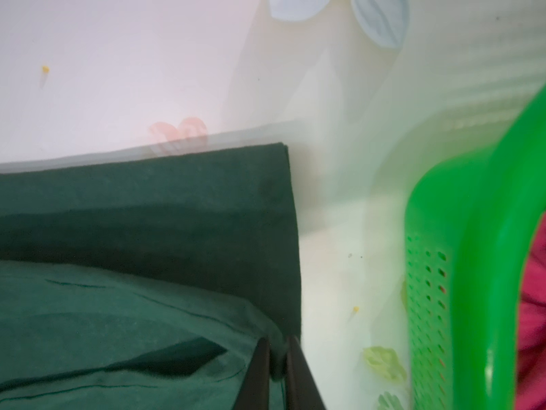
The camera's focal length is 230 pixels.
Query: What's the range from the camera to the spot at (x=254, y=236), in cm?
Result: The camera is 15.4 centimeters from the spot at (x=254, y=236).
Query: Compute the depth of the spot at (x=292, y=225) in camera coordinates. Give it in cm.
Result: The spot at (x=292, y=225) sits about 15.3 centimeters away.
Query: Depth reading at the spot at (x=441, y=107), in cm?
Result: The spot at (x=441, y=107) sits about 14.9 centimeters away.
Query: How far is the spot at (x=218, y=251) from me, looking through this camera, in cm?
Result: Depth: 15.4 centimeters.
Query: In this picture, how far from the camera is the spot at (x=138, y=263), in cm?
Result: Somewhere near 15.3 centimeters.
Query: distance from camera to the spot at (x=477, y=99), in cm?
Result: Its depth is about 14.9 centimeters.
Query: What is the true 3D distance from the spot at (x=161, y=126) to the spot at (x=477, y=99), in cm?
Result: Approximately 20.5 centimeters.
